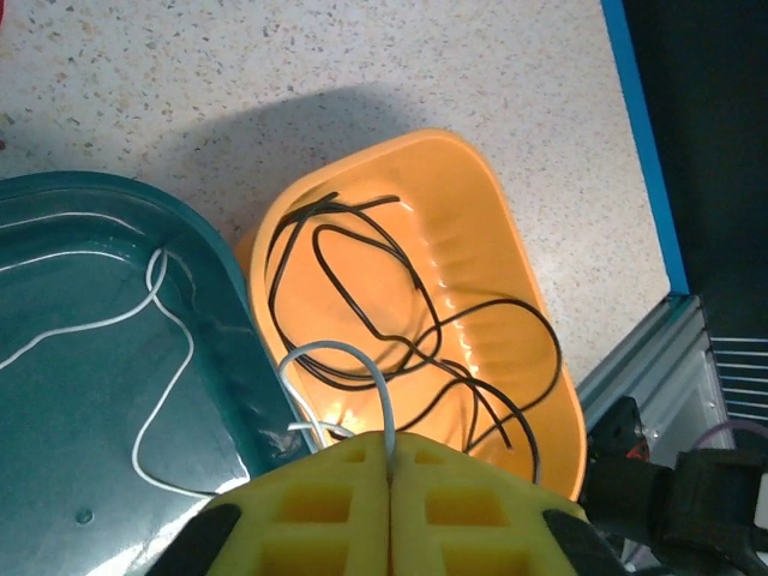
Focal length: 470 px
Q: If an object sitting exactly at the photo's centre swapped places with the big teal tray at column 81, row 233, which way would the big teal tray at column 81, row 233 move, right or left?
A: Right.
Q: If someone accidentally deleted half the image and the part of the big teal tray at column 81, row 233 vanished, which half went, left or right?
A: Left.
